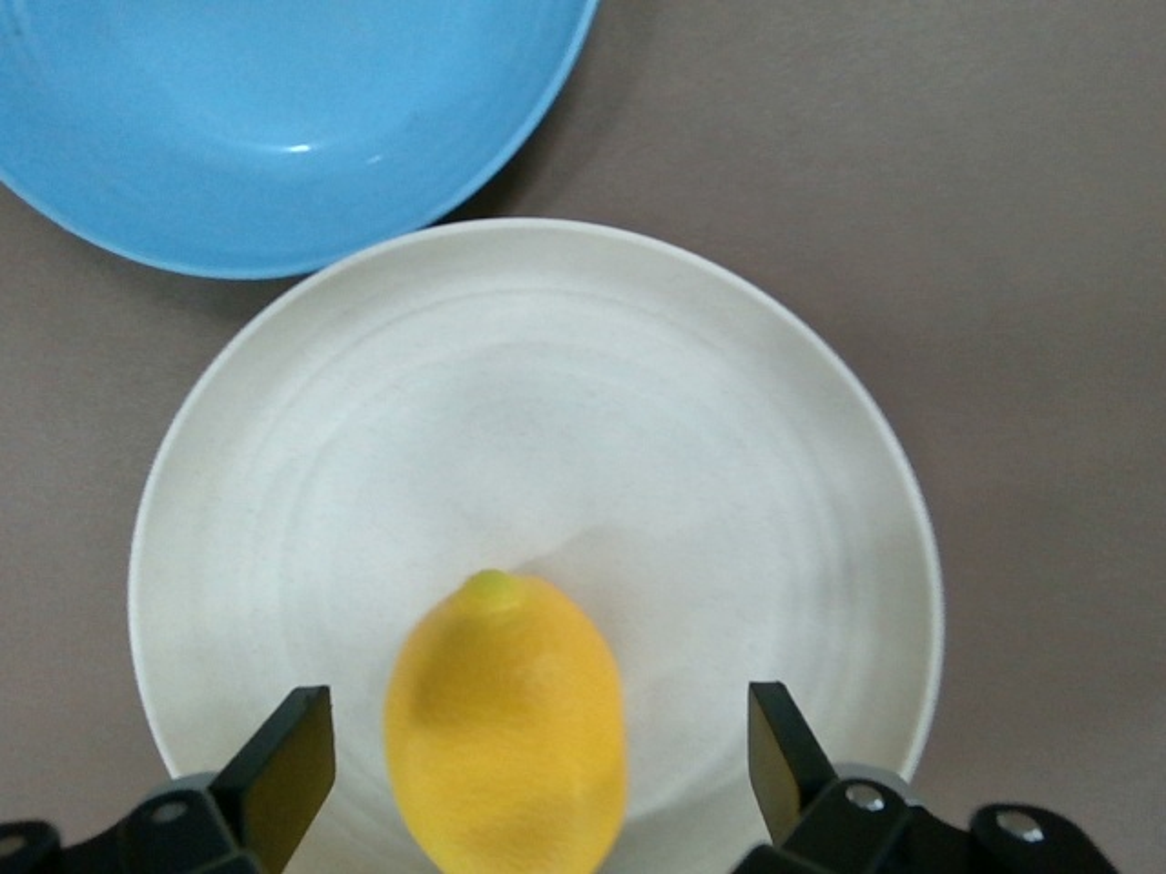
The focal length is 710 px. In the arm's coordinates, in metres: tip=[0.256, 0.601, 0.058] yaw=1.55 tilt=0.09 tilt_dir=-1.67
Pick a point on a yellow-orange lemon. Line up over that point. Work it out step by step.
Yellow-orange lemon: at (507, 720)
Where the gripper would land: (548, 673)
Gap right in the image ≈ -0.010 m
Gap up in the image ≈ -0.009 m
Image right, in the arm's axes = (cos(yaw), sin(yaw)) = (cos(1.55), sin(1.55)) = (0.021, 1.000)
Image up, in the arm's axes = (-sin(yaw), cos(yaw)) = (-1.000, 0.021)
Move = gap right × image right + gap up × image up = -0.010 × (0.021, 1.000) + (-0.009) × (-1.000, 0.021) = (0.009, -0.010) m
Goal = tip + move = (0.256, 0.601) + (0.009, -0.010) = (0.265, 0.591) m
Distance to move = √(0.009² + (-0.010)²) = 0.013 m
Lined up before moving (within 0.02 m)? 0.013 < 0.02, so yes
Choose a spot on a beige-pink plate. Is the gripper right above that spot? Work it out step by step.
Beige-pink plate: at (729, 456)
Where the gripper would land: (548, 673)
Gap right in the image ≈ 0.049 m
Gap up in the image ≈ 0.050 m
Image right, in the arm's axes = (cos(yaw), sin(yaw)) = (cos(1.55), sin(1.55)) = (0.021, 1.000)
Image up, in the arm's axes = (-sin(yaw), cos(yaw)) = (-1.000, 0.021)
Move = gap right × image right + gap up × image up = 0.049 × (0.021, 1.000) + 0.050 × (-1.000, 0.021) = (-0.049, 0.050) m
Goal = tip + move = (0.256, 0.601) + (-0.049, 0.050) = (0.207, 0.651) m
Distance to move = √((-0.049)² + 0.050²) = 0.070 m
Lined up (within 0.02 m)? 0.070 ≥ 0.02, so no
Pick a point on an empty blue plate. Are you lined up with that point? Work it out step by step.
Empty blue plate: at (274, 110)
Where the gripper would land: (548, 673)
Gap right in the image ≈ -0.088 m
Gap up in the image ≈ 0.155 m
Image right, in the arm's axes = (cos(yaw), sin(yaw)) = (cos(1.55), sin(1.55)) = (0.021, 1.000)
Image up, in the arm's axes = (-sin(yaw), cos(yaw)) = (-1.000, 0.021)
Move = gap right × image right + gap up × image up = -0.088 × (0.021, 1.000) + 0.155 × (-1.000, 0.021) = (-0.157, -0.085) m
Goal = tip + move = (0.256, 0.601) + (-0.157, -0.085) = (0.099, 0.516) m
Distance to move = √((-0.157)² + (-0.085)²) = 0.179 m
Lined up (within 0.02 m)? 0.179 ≥ 0.02, so no
